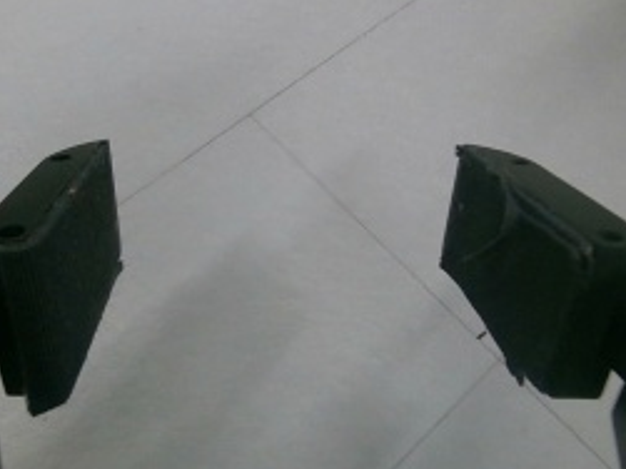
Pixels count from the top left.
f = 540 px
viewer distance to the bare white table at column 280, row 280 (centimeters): 13.7
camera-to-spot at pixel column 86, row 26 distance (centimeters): 16.4
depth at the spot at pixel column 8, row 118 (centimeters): 14.7
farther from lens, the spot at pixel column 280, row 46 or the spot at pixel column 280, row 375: spot at pixel column 280, row 46
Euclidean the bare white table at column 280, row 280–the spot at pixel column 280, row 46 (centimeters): 7.7
